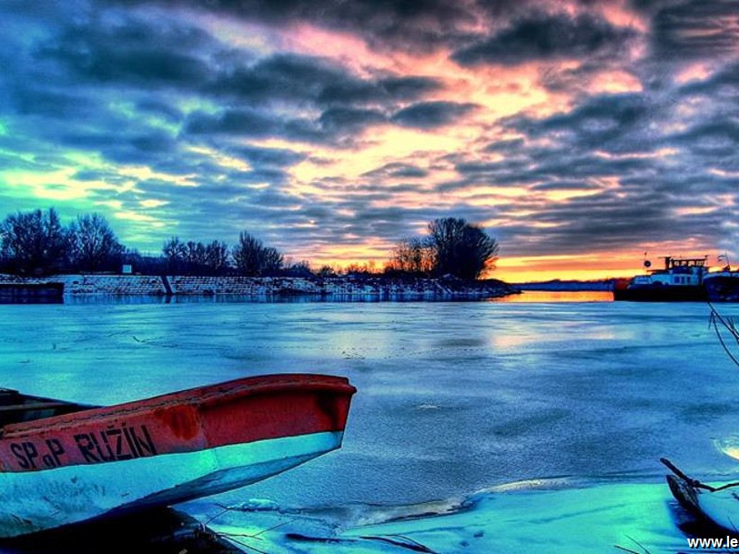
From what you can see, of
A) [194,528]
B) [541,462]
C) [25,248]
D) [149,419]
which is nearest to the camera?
[149,419]

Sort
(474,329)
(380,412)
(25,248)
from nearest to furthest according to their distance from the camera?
(380,412), (474,329), (25,248)

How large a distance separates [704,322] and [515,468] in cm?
2272

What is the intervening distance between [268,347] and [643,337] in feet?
35.7

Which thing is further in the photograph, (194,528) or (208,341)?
(208,341)

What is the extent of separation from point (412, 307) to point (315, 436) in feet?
126

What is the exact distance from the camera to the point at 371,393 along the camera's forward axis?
25.9ft

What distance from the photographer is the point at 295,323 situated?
21684mm

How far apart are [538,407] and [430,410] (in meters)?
1.37

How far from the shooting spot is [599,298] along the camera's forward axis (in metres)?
74.4

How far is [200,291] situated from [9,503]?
241ft

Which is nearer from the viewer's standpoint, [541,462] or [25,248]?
[541,462]

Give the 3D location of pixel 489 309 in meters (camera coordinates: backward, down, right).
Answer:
(-37.57, 2.13, 7.59)

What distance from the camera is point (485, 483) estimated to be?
14.7 ft

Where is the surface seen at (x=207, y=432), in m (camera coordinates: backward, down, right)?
(-2.68, 0.76, -0.80)

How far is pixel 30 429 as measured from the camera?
2.82 m

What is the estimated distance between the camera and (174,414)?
265cm

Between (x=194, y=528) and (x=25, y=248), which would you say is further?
(x=25, y=248)

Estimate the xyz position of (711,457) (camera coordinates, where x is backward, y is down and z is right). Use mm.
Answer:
(-5314, 1581, 2963)

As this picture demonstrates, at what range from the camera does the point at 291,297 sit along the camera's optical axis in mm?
64386

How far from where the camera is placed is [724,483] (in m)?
4.24

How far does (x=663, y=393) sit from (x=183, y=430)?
7576mm

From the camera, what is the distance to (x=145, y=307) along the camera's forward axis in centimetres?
3538
